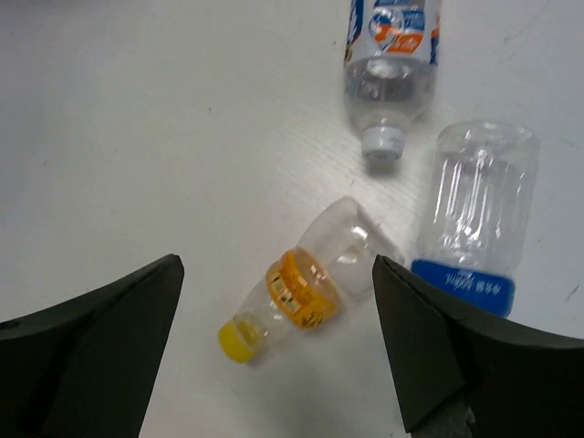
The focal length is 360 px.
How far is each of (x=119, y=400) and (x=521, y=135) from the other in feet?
0.85

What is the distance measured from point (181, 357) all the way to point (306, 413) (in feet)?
0.38

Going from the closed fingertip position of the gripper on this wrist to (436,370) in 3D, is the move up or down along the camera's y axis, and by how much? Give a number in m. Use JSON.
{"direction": "down", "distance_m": 0.020}

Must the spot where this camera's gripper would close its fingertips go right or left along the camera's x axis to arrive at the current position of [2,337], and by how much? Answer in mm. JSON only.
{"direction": "left", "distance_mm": 48}

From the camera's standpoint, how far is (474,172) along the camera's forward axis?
23.1 centimetres

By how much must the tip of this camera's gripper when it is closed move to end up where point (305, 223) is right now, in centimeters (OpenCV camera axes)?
(1.7, -1.8, 15.0)

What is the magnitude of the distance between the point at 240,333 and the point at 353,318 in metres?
0.09

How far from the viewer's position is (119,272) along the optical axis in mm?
330

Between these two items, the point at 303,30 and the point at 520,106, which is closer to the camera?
the point at 520,106

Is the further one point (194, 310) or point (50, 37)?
point (50, 37)

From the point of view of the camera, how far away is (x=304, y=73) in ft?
1.05

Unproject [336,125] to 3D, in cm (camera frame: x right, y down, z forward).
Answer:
(3.8, -8.5, 30.6)

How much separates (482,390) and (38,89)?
48.0 cm

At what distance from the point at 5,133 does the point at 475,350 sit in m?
0.49

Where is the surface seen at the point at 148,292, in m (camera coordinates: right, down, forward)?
(-0.047, 0.022, 0.116)

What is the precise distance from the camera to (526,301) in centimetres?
25.5

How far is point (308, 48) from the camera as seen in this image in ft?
1.06

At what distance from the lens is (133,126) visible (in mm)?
351

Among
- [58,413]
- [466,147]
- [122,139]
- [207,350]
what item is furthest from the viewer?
[122,139]

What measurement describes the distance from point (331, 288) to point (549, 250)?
6.36 inches

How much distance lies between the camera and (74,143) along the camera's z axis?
14.31 inches

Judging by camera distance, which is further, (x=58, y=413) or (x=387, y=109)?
(x=387, y=109)

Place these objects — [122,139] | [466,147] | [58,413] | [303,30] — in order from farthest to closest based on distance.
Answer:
[122,139] → [303,30] → [466,147] → [58,413]

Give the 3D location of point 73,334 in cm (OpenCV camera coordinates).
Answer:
(-4.7, 2.4, 7.7)

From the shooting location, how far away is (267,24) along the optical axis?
0.34 meters

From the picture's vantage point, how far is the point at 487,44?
0.29m

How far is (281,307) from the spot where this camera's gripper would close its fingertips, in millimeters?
99
